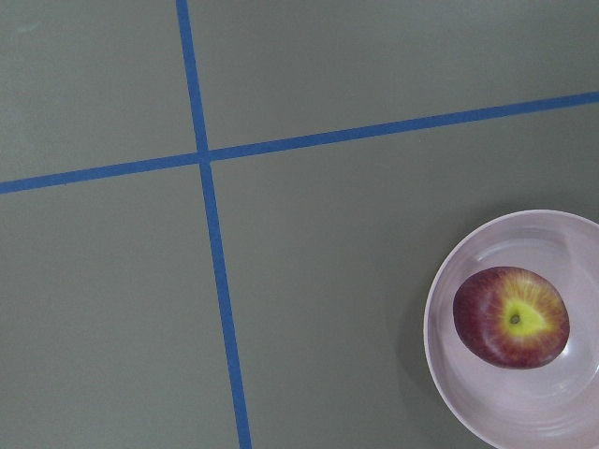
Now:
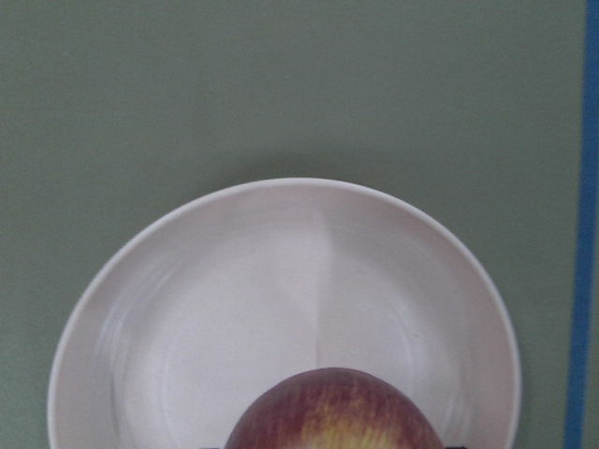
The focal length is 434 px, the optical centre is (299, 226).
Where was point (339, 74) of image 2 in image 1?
[525, 158]
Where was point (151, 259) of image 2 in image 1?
[457, 258]
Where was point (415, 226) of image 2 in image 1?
[585, 227]
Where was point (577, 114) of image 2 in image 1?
out of view
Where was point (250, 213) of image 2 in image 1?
[501, 230]
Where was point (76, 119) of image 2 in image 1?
[399, 196]
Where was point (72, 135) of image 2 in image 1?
[398, 204]
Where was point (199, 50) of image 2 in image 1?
[455, 156]
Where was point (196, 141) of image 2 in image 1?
[459, 200]
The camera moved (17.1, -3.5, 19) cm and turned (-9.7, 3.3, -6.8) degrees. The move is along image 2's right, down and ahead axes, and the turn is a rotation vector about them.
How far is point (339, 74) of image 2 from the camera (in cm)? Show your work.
Match in image 1: (525, 158)
Lens distortion: small
Without the rotation = (525, 158) rotated by (9.7, -3.3, 6.8) degrees = (512, 110)
Shift in x = 512 - 339 = 173 px
Pixels from centre = 512 - 299 = 213 px
Depth = (focal length · move right - pixels from centre · move ahead) / shift = (434 · 17.1 - 213 · 19) / 173 = (7421.4 - 4047) / 173 = 3374.4 / 173 = 19.5 cm
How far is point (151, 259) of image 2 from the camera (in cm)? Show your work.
Match in image 1: (457, 258)
Lens distortion: small
Without the rotation = (457, 258) rotated by (9.7, -3.3, 6.8) degrees = (429, 201)
Shift in x = 429 - 151 = 278 px
Pixels from centre = 429 - 299 = 130 px
Depth = (focal length · move right - pixels from centre · move ahead) / shift = (434 · 17.1 - 130 · 19) / 278 = (7421.4 - 2470) / 278 = 4951.4 / 278 = 17.8 cm
